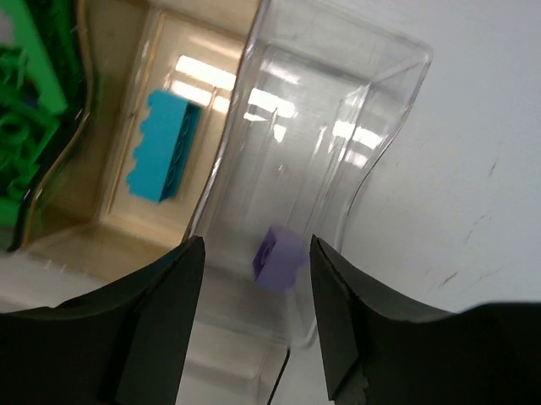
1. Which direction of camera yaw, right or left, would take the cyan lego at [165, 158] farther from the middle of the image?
right
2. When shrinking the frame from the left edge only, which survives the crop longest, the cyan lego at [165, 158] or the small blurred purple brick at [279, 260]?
the small blurred purple brick
